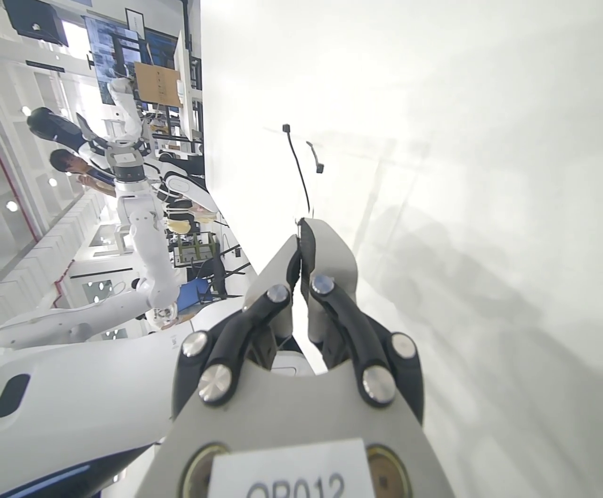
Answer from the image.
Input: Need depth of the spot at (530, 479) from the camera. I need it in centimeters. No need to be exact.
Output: 8 centimeters
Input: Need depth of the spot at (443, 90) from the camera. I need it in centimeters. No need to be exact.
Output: 9 centimeters
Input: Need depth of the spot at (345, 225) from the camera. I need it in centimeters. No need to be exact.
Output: 16 centimeters
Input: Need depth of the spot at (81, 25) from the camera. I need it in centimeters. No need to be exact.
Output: 320 centimeters
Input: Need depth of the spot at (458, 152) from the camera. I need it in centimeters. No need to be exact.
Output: 9 centimeters
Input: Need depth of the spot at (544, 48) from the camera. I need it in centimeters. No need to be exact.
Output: 7 centimeters
